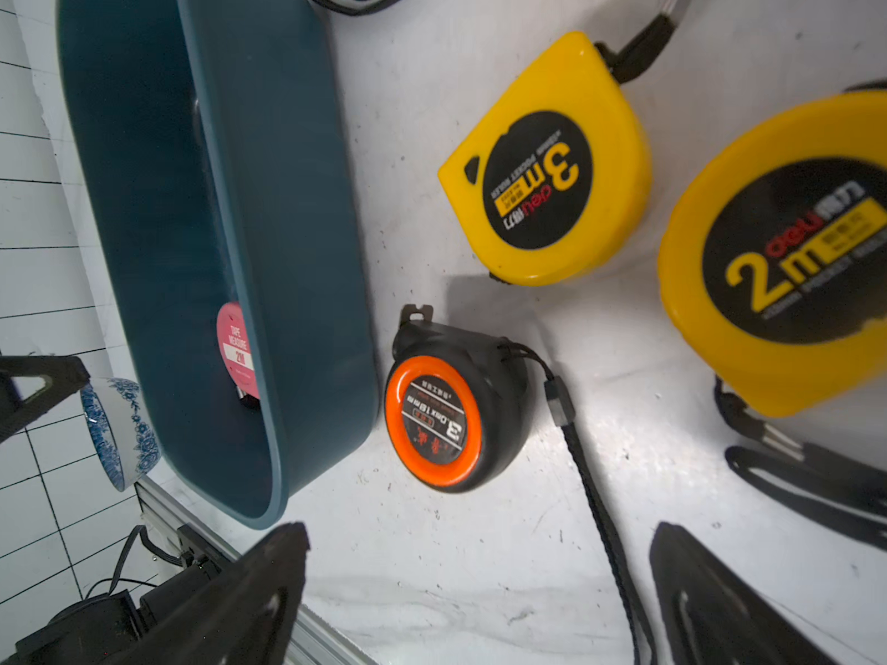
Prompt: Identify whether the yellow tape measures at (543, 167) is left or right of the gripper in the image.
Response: Right.

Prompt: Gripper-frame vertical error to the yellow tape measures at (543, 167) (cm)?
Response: Up: 8.0 cm.

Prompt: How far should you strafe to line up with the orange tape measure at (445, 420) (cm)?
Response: Left: 1.2 cm.

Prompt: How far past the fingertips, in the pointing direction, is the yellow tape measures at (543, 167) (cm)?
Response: About 5.0 cm.

